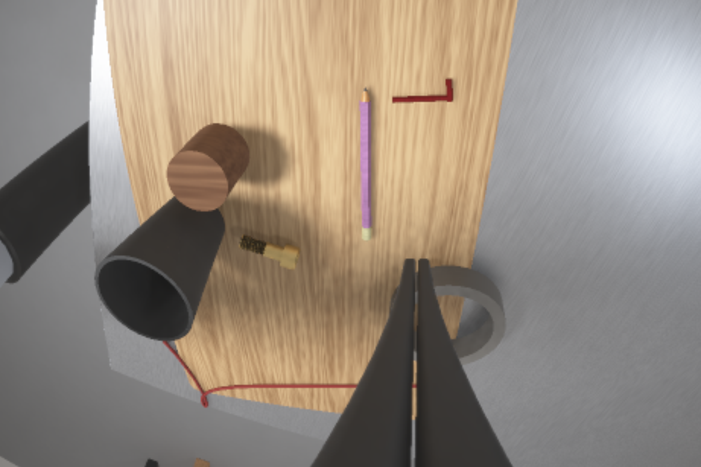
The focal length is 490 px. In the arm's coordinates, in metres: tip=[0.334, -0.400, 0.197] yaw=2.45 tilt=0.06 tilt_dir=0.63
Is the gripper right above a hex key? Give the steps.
Hex key: pixel (429, 98)
Where the gripper would land: (423, 81)
Offset right in the image ≈ 0.005 m
Offset up in the image ≈ -0.010 m
Image right, in the arm's axes = (cos(yaw), sin(yaw)) = (cos(2.45), sin(2.45)) = (-0.770, 0.638)
Image up, in the arm's axes = (-sin(yaw), cos(yaw)) = (-0.638, -0.770)
Move = offset right × image right + offset up × image up = 0.005 × (-0.770, 0.638) + (-0.010) × (-0.638, -0.770) = (0.003, 0.011) m
Target = tip + move = (0.334, -0.400) + (0.003, 0.011) = (0.337, -0.389) m
Length of the move = √(0.003² + 0.011²) = 0.011 m
Lined up (within 0.02 m)? 0.011 < 0.02, so yes
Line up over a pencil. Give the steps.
Pencil: pixel (365, 165)
Where the gripper would land: (423, 81)
Offset right in the image ≈ -0.038 m
Offset up in the image ≈ -0.057 m
Image right, in the arm's axes = (cos(yaw), sin(yaw)) = (cos(2.45), sin(2.45)) = (-0.770, 0.638)
Image up, in the arm's axes = (-sin(yaw), cos(yaw)) = (-0.638, -0.770)
Move = offset right × image right + offset up × image up = -0.038 × (-0.770, 0.638) + (-0.057) × (-0.638, -0.770) = (0.066, 0.020) m
Target = tip + move = (0.334, -0.400) + (0.066, 0.020) = (0.400, -0.380) m
Length of the move = √(0.066² + 0.020²) = 0.069 m
Lined up before moving (within 0.02 m)? 0.069 ≥ 0.02, so no
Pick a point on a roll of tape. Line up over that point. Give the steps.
Roll of tape: pixel (476, 291)
Where the gripper would land: (423, 81)
Offset right in the image ≈ 0.045 m
Offset up in the image ≈ -0.153 m
Image right, in the arm's axes = (cos(yaw), sin(yaw)) = (cos(2.45), sin(2.45)) = (-0.770, 0.638)
Image up, in the arm's axes = (-sin(yaw), cos(yaw)) = (-0.638, -0.770)
Move = offset right × image right + offset up × image up = 0.045 × (-0.770, 0.638) + (-0.153) × (-0.638, -0.770) = (0.063, 0.147) m
Target = tip + move = (0.334, -0.400) + (0.063, 0.147) = (0.397, -0.253) m
Length of the move = √(0.063² + 0.147²) = 0.160 m
Lined up before moving (within 0.02 m)? 0.160 ≥ 0.02, so no
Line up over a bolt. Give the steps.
Bolt: pixel (272, 251)
Where the gripper would land: (423, 81)
Offset right in the image ≈ -0.112 m
Offset up in the image ≈ -0.129 m
Image right, in the arm's axes = (cos(yaw), sin(yaw)) = (cos(2.45), sin(2.45)) = (-0.770, 0.638)
Image up, in the arm's axes = (-sin(yaw), cos(yaw)) = (-0.638, -0.770)
Move = offset right × image right + offset up × image up = -0.112 × (-0.770, 0.638) + (-0.129) × (-0.638, -0.770) = (0.169, 0.028) m
Target = tip + move = (0.334, -0.400) + (0.169, 0.028) = (0.503, -0.372) m
Length of the move = √(0.169² + 0.028²) = 0.171 m
Lined up before moving (within 0.02 m)? 0.171 ≥ 0.02, so no
